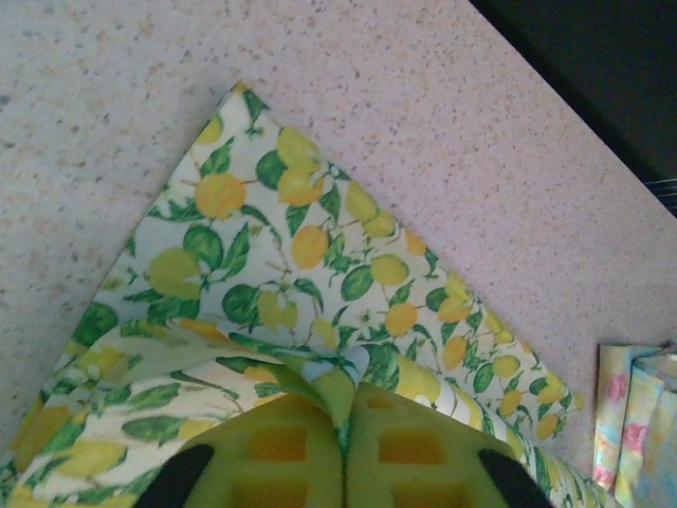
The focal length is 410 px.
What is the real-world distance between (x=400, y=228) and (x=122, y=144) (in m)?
0.151

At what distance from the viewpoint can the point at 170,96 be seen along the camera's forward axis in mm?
186

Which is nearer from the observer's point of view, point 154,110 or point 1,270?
point 1,270

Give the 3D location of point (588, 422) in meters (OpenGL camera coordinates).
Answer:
(0.243, -0.164, -0.395)

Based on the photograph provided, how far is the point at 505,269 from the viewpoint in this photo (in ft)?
1.050

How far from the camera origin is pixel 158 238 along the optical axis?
0.600 feet

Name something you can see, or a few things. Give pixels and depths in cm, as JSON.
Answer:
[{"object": "lemon-print cloth", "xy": [287, 243], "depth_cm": 21.6}]

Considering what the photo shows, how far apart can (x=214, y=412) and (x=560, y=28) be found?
0.346 meters

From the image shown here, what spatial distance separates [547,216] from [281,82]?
0.256 meters

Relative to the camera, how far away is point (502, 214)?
1.045ft

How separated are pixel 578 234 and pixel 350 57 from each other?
274 mm

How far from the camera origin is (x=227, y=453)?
0.062 metres

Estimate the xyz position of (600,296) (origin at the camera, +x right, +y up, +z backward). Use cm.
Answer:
(25.9, -4.3, -40.3)

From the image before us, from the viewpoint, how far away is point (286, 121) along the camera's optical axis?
21.8 centimetres

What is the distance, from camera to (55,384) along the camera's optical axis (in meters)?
0.163

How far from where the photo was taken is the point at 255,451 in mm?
68

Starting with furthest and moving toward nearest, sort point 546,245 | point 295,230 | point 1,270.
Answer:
point 546,245, point 295,230, point 1,270

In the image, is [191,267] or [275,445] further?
[191,267]
